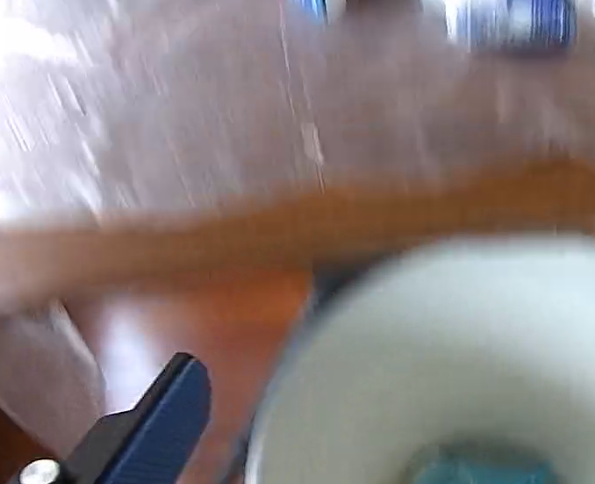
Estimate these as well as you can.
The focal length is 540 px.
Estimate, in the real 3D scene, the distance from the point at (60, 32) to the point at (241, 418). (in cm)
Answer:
~83.8 cm
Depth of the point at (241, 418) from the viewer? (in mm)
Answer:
~983 mm
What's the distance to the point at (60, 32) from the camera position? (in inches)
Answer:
~10.8 in
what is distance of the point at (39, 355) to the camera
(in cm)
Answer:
~41.9 cm
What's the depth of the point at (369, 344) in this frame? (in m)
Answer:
~0.286 m
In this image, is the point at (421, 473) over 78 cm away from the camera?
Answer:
no
